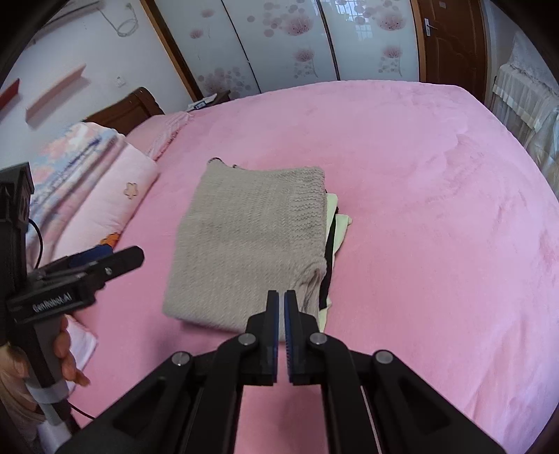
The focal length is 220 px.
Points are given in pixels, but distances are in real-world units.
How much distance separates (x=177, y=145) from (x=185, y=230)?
0.831m

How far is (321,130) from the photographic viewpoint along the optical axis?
0.606m

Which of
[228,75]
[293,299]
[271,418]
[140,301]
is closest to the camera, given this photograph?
[293,299]

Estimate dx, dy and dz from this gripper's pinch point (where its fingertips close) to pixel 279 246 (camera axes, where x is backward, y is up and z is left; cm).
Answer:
(-18.0, 2.8, 0.1)

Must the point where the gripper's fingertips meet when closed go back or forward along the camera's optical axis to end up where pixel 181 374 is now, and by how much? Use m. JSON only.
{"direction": "back", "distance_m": 0.073}

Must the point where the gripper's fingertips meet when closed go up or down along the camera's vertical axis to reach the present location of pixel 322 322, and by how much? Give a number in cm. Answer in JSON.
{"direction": "down", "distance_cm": 8.2}

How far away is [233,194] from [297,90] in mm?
883

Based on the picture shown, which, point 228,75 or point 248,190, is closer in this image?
point 248,190

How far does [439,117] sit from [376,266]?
652 mm

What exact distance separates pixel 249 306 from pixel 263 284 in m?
0.036

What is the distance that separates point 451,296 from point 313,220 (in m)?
0.256

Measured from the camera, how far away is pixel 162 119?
1033mm

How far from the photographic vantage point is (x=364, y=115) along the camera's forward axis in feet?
1.979

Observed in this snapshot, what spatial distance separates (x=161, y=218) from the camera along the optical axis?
589 mm

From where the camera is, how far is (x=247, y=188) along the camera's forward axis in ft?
1.243

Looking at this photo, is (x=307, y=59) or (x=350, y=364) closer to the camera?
(x=350, y=364)

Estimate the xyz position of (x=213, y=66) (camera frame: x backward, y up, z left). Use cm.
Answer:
(-137.2, 155.6, 58.6)

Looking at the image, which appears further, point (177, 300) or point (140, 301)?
point (140, 301)

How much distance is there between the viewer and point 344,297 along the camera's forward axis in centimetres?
31.2

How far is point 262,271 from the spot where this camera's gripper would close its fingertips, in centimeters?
16.9

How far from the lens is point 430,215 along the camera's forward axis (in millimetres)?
336

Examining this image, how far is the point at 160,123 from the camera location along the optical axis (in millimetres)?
1000

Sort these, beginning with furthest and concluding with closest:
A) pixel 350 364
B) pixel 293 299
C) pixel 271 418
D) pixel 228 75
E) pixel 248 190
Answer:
pixel 228 75
pixel 248 190
pixel 271 418
pixel 293 299
pixel 350 364

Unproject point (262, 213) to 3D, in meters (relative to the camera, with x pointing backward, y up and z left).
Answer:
(-0.345, 0.043, 0.028)

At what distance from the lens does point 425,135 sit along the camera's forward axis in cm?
47.1

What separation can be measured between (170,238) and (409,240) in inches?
21.81

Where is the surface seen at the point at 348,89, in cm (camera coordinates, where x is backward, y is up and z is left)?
(-76.7, 69.1, -31.7)
